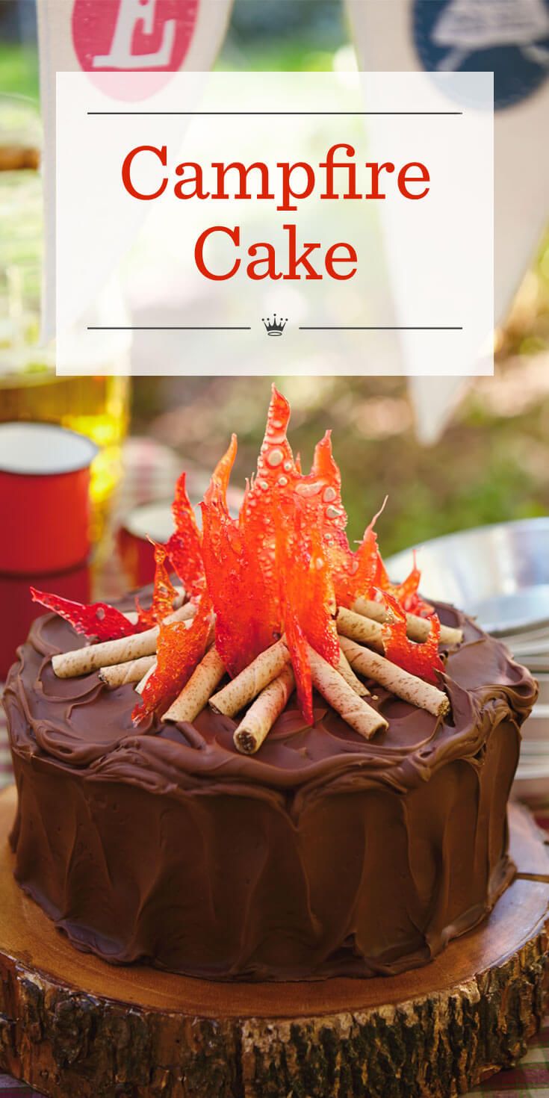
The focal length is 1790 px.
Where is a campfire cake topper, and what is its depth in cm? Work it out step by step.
Position in the image: (265, 607)
Edges: (37, 600), (459, 630)
Span in the image = √((459 - 37)² + (630 - 600)²) = 423 px
Physical span ≈ 18.5 cm
Distance = focal length · physical span / span in the image = 1790 · 18.5 / 423 = 78.3 cm
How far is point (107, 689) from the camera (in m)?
0.791
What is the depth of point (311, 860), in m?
0.731
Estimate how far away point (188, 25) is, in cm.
81.5
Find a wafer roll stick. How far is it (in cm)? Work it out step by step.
Position in the image: (112, 650)
Edges: (55, 672), (194, 612)
Span in the image = √((194 - 55)² + (672 - 612)²) = 151 px
Physical span ≈ 6.8 cm
Distance = focal length · physical span / span in the image = 1790 · 6.8 / 151 = 80.6 cm
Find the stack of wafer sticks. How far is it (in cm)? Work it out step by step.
Position in the image: (275, 674)
Edges: (58, 674), (460, 641)
Span in the image = √((460 - 58)² + (674 - 641)²) = 403 px
Physical span ≈ 17.4 cm
Distance = focal length · physical span / span in the image = 1790 · 17.4 / 403 = 77.3 cm
